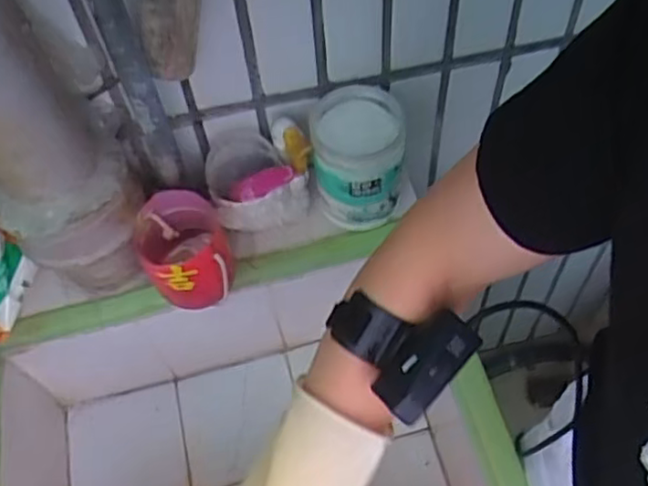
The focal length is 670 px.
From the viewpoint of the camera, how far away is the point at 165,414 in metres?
0.916

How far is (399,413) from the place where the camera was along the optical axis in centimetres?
40.4

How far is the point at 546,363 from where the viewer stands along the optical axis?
59.05 inches

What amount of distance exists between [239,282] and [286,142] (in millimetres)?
172

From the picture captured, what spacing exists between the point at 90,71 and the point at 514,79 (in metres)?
0.495

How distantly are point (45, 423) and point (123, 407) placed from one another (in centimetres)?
10.1

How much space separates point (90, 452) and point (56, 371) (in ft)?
0.430

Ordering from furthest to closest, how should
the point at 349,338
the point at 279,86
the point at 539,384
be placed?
the point at 539,384, the point at 279,86, the point at 349,338

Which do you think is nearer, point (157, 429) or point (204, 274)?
point (204, 274)

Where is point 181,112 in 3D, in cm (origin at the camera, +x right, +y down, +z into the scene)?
(-15.9, -14.5, 74.9)

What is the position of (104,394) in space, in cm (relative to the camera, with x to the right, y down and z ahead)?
(-30.4, 20.9, 93.1)

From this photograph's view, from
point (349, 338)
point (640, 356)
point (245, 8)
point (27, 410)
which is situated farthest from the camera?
point (27, 410)

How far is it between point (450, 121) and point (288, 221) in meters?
0.248

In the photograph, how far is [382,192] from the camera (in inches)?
29.79

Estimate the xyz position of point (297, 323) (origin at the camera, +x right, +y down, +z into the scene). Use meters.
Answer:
(-0.036, 0.112, 0.930)

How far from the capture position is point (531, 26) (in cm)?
77.4

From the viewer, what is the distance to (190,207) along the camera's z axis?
0.746m

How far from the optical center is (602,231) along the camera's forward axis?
371mm

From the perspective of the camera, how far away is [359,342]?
440 millimetres

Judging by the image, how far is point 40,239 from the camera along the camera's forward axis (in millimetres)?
651

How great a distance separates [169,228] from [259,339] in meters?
0.256

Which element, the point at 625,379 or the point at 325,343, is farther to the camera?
the point at 325,343

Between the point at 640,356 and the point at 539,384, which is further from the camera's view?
the point at 539,384
